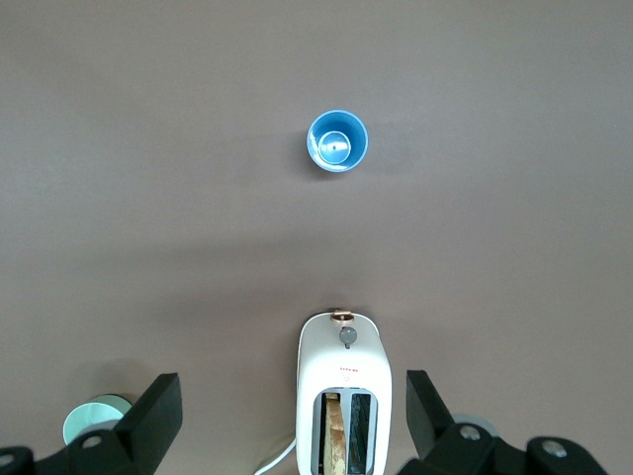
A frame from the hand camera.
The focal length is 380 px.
Does the surface at <584, 254> appear deeper in the image than the toaster at <341, 397>? Answer yes or no.
Yes
camera to the surface at <503, 272> distance pls
Give it in cm. Just the number.
65.7
Compute the depth of the surface at <252, 262> in camera coordinates. Give it in cm. Just the number.
65.7
camera to the surface at <462, 23> distance pls
Give it in cm. Just the number.
59.6
If I'm looking through this camera, how far away is the surface at <566, 366> (cm)? Just the number.
68.2
How far does the camera sit from the surface at <581, 347> (cm)? Just the number.
67.7
